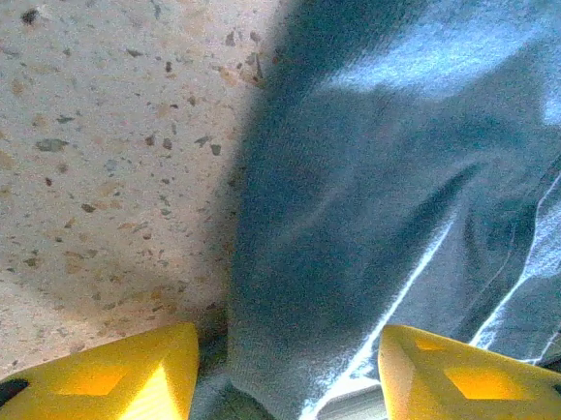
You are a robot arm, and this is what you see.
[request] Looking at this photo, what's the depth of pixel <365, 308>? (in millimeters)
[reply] Pixel <365, 308> sits about 115 mm away.
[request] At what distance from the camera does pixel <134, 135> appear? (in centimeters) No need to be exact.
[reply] Looks like 7 cm.
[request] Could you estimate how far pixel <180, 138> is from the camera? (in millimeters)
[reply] About 74 mm.
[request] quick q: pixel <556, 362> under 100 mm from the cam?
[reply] No
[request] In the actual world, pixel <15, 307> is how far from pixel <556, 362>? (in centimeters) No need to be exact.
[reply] Best guess: 38 cm.
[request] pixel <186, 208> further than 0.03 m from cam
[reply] Yes
